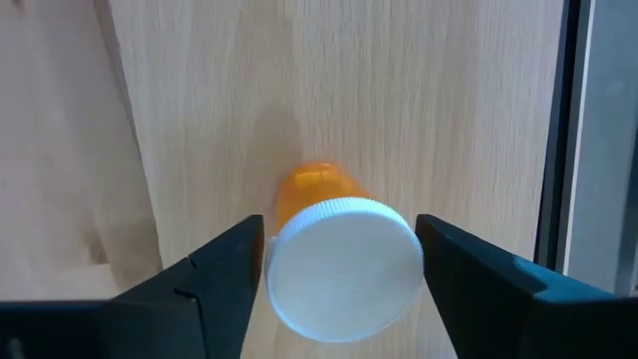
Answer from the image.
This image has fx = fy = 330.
The off-center distance of the white cap at pixel (x=343, y=261) from the gripper centerline is 0.004 m to the left.
